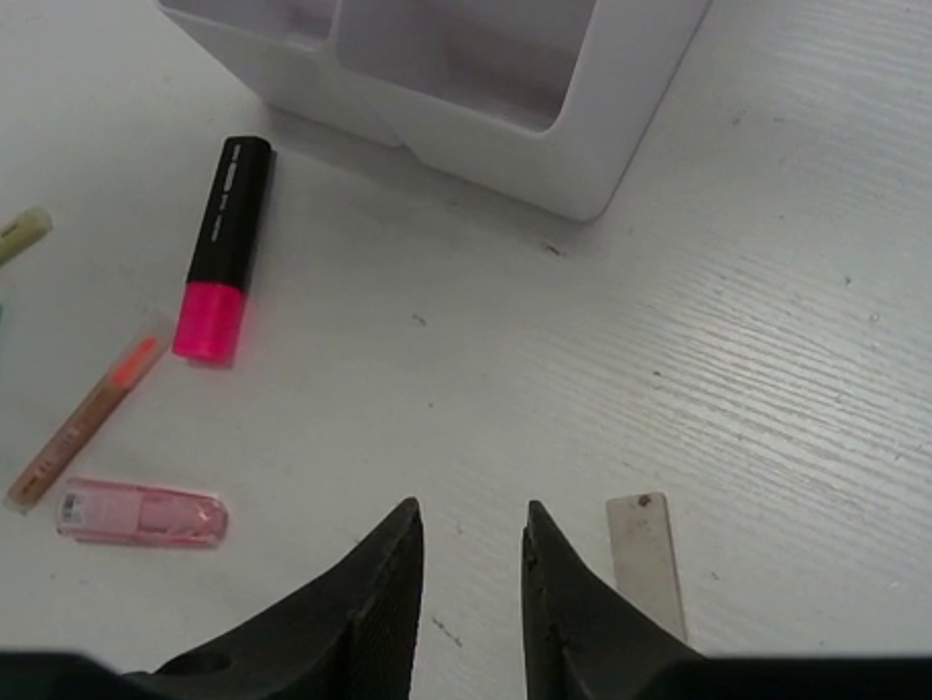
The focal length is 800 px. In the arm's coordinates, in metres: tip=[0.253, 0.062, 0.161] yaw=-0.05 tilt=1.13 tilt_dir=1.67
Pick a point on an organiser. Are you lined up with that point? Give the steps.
Organiser: pixel (501, 51)
Spot straight below the gripper: (615, 560)
Gap right in the image ≈ -0.034 m
Gap up in the image ≈ 0.195 m
Image right, in the arm's axes = (cos(yaw), sin(yaw)) = (cos(-0.05), sin(-0.05)) = (0.999, -0.050)
Image up, in the arm's axes = (-sin(yaw), cos(yaw)) = (0.050, 0.999)
Move = gap right × image right + gap up × image up = -0.034 × (0.999, -0.050) + 0.195 × (0.050, 0.999) = (-0.024, 0.197) m
Target = tip + move = (0.253, 0.062) + (-0.024, 0.197) = (0.229, 0.259) m
Distance to move = √((-0.024)² + 0.197²) = 0.198 m
Lined up (within 0.02 m)? 0.198 ≥ 0.02, so no
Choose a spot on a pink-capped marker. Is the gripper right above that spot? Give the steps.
Pink-capped marker: pixel (119, 513)
Spot straight below the gripper: (615, 560)
Gap right in the image ≈ -0.215 m
Gap up in the image ≈ 0.021 m
Image right, in the arm's axes = (cos(yaw), sin(yaw)) = (cos(-0.05), sin(-0.05)) = (0.999, -0.050)
Image up, in the arm's axes = (-sin(yaw), cos(yaw)) = (0.050, 0.999)
Move = gap right × image right + gap up × image up = -0.215 × (0.999, -0.050) + 0.021 × (0.050, 0.999) = (-0.214, 0.032) m
Target = tip + move = (0.253, 0.062) + (-0.214, 0.032) = (0.039, 0.094) m
Distance to move = √((-0.214)² + 0.032²) = 0.216 m
Lined up (within 0.02 m)? 0.216 ≥ 0.02, so no
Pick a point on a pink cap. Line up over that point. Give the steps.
Pink cap: pixel (212, 306)
Spot straight below the gripper: (615, 560)
Gap right in the image ≈ -0.172 m
Gap up in the image ≈ 0.111 m
Image right, in the arm's axes = (cos(yaw), sin(yaw)) = (cos(-0.05), sin(-0.05)) = (0.999, -0.050)
Image up, in the arm's axes = (-sin(yaw), cos(yaw)) = (0.050, 0.999)
Move = gap right × image right + gap up × image up = -0.172 × (0.999, -0.050) + 0.111 × (0.050, 0.999) = (-0.166, 0.119) m
Target = tip + move = (0.253, 0.062) + (-0.166, 0.119) = (0.087, 0.181) m
Distance to move = √((-0.166)² + 0.119²) = 0.204 m
Lined up to begin with (within 0.02 m)? 0.204 ≥ 0.02, so no
